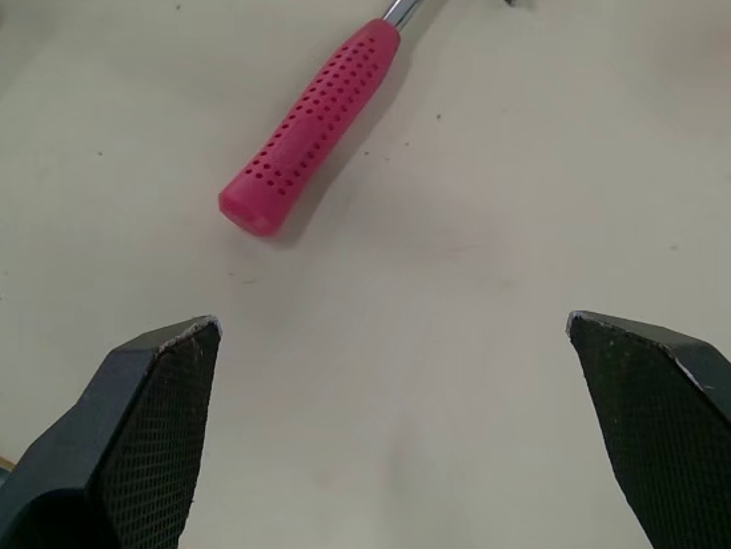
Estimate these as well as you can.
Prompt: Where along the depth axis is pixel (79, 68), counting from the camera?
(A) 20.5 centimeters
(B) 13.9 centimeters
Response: (A)

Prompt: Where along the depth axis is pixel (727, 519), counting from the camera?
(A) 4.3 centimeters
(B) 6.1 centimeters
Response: (B)

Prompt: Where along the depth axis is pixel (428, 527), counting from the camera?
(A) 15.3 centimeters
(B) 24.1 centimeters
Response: (A)

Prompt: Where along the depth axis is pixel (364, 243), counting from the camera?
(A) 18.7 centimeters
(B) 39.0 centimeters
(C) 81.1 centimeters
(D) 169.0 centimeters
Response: (A)

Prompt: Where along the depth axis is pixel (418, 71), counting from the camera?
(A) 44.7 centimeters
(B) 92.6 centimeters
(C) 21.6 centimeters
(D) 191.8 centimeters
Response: (C)

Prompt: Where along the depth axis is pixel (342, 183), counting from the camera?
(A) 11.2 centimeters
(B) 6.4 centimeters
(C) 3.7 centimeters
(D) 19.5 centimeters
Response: (D)

